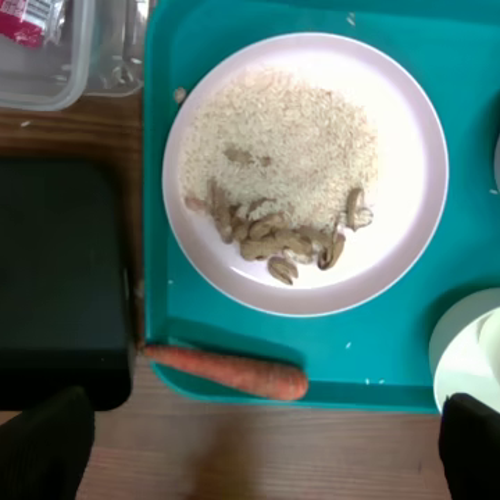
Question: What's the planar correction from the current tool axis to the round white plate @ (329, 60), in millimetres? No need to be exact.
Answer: right: 38 mm, up: 56 mm

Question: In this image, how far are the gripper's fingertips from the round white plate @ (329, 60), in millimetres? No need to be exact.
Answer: 240 mm

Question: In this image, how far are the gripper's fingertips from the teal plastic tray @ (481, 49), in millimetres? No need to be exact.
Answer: 285 mm

